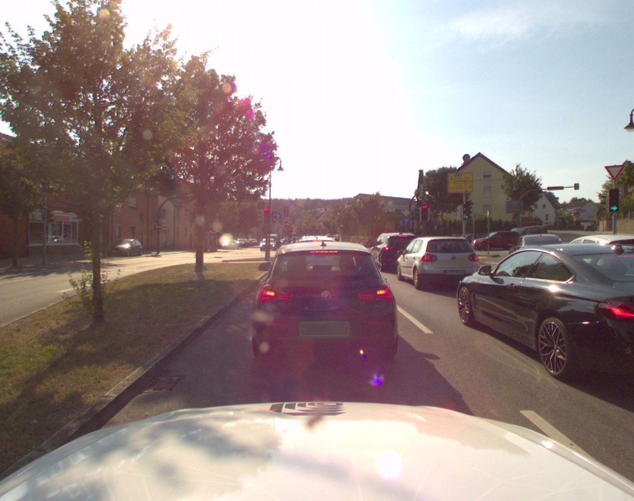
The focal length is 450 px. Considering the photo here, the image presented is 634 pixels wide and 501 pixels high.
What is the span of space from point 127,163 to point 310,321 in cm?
371

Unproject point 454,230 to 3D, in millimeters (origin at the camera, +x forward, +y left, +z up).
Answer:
(56914, -17021, 2586)

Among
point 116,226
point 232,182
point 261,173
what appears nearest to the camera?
point 232,182

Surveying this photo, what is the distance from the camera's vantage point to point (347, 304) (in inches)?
197

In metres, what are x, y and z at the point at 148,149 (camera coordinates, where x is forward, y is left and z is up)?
(6.40, 2.47, 1.46)

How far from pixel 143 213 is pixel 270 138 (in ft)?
129

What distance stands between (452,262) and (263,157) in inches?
325

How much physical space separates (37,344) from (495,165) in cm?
7125

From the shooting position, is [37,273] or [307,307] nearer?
[307,307]

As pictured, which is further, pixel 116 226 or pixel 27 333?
pixel 116 226

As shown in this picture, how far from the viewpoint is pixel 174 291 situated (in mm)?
11938

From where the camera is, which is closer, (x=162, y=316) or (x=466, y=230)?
(x=162, y=316)

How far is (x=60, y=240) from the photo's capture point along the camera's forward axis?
35.0m

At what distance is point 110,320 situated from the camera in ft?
24.2

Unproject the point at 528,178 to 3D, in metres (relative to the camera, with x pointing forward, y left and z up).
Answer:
(56.74, -26.21, 8.95)

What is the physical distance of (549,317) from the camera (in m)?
4.93

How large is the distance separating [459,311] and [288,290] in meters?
4.07

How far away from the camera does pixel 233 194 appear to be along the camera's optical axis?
16.4 meters

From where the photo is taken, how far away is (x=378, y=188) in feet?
206

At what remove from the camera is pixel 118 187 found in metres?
7.66

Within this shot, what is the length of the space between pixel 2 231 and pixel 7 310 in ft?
85.5

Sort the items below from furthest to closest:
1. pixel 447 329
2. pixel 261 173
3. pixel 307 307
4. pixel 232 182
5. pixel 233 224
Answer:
1. pixel 233 224
2. pixel 261 173
3. pixel 232 182
4. pixel 447 329
5. pixel 307 307

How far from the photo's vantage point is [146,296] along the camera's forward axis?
419 inches
